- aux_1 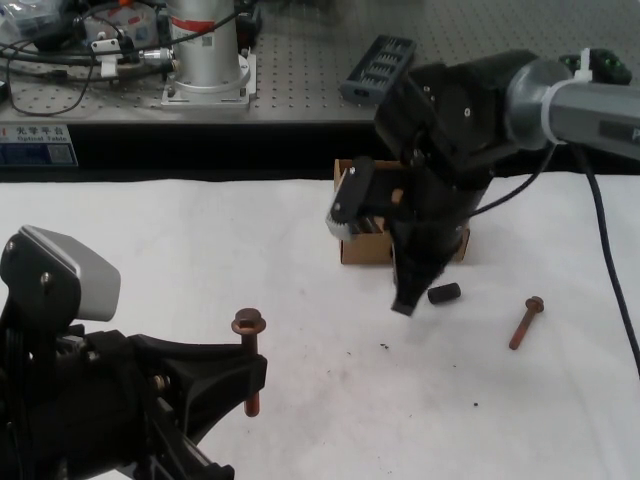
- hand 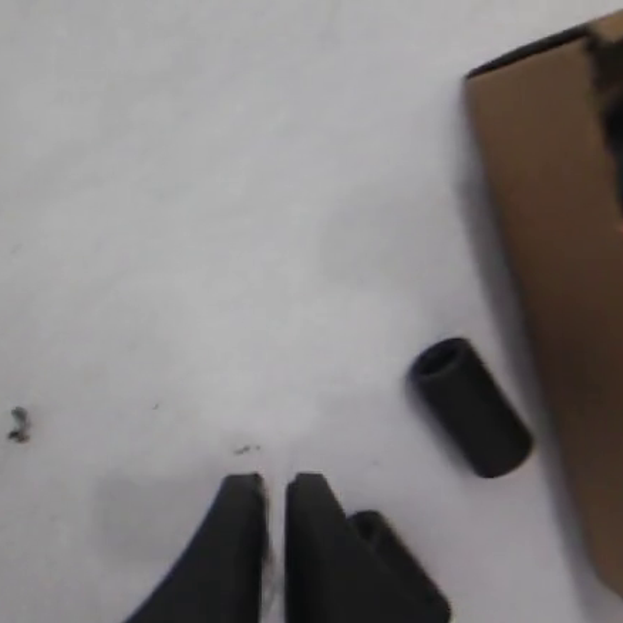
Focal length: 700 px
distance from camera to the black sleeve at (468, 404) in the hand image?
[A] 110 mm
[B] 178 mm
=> B
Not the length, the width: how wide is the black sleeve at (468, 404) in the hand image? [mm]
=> 19 mm
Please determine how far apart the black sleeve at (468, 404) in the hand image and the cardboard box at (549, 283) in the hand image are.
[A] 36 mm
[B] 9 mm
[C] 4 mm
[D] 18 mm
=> A
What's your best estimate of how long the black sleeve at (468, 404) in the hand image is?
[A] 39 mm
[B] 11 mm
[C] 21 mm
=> A
